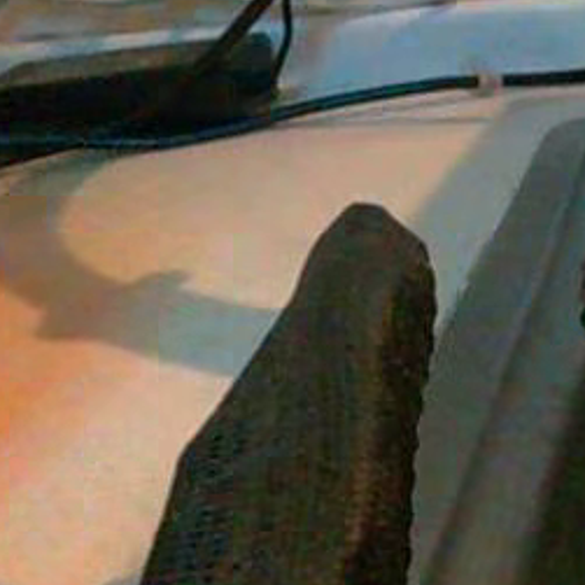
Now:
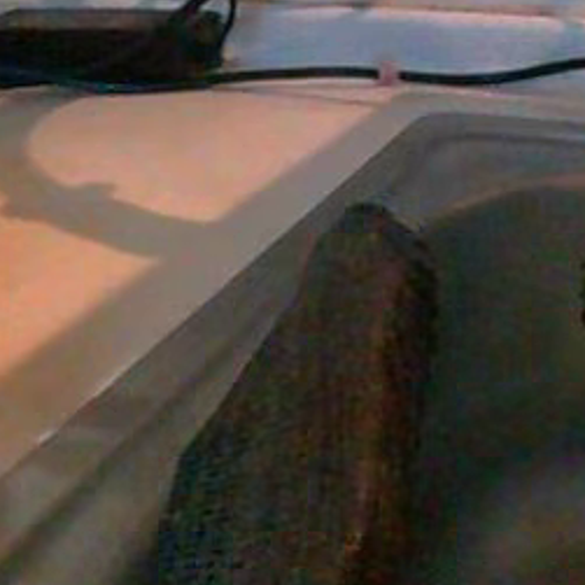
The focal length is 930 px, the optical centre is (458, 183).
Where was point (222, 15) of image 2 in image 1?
[276, 35]
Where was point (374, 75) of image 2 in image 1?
[472, 85]
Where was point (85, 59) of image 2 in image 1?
[115, 112]
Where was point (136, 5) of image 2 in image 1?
[167, 40]
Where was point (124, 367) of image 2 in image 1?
out of view
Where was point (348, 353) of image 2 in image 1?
on the gripper
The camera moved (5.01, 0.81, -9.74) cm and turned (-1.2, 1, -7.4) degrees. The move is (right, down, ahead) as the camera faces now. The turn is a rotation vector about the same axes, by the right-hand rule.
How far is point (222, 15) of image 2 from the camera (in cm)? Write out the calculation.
Same point in image 1: (276, 35)
Lens distortion: small
With the camera's turn undone = (276, 35) rotated by (1.2, -1, 7.4) degrees = (280, -9)
Parallax in x = 280 - 222 = 58 px
Pixels from centre = 280 - 458 = -178 px
Depth = (focal length * move right - pixels from centre * move ahead) / parallax = (930 * 5.01 - (-178) * (-9.74)) / 58 = (4659.3 - 1733.72) / 58 = 2925.58 / 58 = 50.4 cm
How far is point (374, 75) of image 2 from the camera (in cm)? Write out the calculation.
Same point in image 1: (472, 85)
Lens distortion: small
With the camera's turn undone = (472, 85) rotated by (1.2, -1, 7.4) degrees = (470, 67)
Parallax in x = 470 - 374 = 96 px
Pixels from centre = 470 - 458 = 12 px
Depth = (focal length * move right - pixels from centre * move ahead) / parallax = (930 * 5.01 - 12 * (-9.74)) / 96 = (4659.3 - (-116.88)) / 96 = 4776.18 / 96 = 49.8 cm
